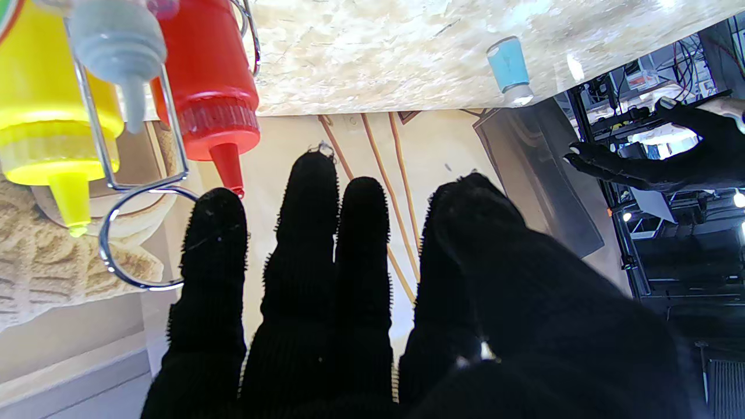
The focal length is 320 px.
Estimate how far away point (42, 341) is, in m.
0.276
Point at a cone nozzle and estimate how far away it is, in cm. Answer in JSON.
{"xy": [209, 87], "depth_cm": 13.6}
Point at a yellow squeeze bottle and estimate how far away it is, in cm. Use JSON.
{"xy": [52, 98], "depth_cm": 11.4}
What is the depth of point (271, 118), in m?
0.491
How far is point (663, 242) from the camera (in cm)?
346.7
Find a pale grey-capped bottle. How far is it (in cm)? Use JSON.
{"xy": [119, 46], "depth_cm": 7.8}
